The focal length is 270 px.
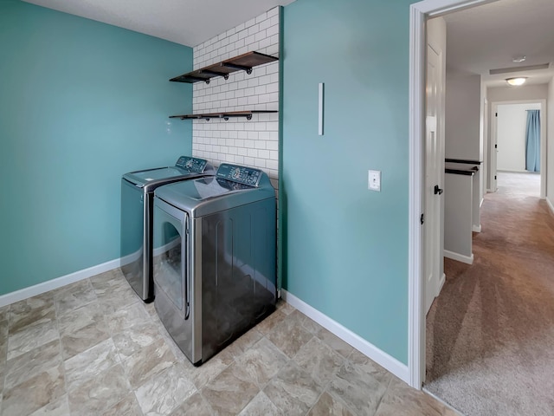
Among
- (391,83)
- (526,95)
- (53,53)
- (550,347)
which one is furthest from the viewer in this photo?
(526,95)

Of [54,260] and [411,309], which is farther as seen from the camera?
[54,260]

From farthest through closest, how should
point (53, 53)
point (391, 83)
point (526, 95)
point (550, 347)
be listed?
point (526, 95)
point (53, 53)
point (550, 347)
point (391, 83)

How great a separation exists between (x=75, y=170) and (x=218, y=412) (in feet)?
7.77

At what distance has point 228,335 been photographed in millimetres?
1864

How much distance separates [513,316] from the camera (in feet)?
7.02

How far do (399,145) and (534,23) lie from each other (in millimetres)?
1993

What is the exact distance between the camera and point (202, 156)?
318 cm

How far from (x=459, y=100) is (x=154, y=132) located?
3878 millimetres

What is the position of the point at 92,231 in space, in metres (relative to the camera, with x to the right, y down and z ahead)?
(-1.80, 0.23, 2.68)

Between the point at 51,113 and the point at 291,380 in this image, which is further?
the point at 51,113

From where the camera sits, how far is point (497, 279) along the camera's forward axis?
107 inches

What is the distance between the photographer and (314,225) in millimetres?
2051

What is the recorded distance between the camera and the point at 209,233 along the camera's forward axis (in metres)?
1.66

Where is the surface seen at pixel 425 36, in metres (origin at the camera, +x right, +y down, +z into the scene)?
(0.76, -0.87, 1.40)

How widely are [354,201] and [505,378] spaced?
1.32 m

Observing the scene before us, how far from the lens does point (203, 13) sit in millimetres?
2244

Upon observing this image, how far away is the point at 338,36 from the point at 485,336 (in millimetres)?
2266

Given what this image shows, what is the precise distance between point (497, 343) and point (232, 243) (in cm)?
191

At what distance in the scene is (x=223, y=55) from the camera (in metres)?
2.68

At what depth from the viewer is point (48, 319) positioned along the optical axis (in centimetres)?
210

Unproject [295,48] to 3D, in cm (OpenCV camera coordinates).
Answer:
(14, -118, 204)
